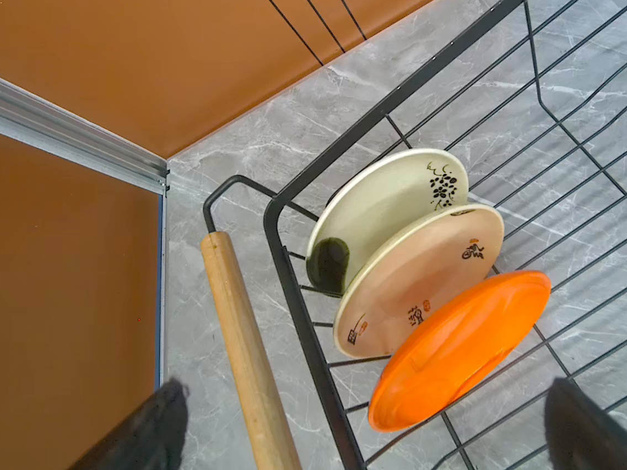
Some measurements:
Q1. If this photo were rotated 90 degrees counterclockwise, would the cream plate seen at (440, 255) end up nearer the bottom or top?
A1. top

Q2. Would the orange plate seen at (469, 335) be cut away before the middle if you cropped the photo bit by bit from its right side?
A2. yes

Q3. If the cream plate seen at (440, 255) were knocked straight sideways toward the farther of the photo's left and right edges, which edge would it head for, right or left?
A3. left

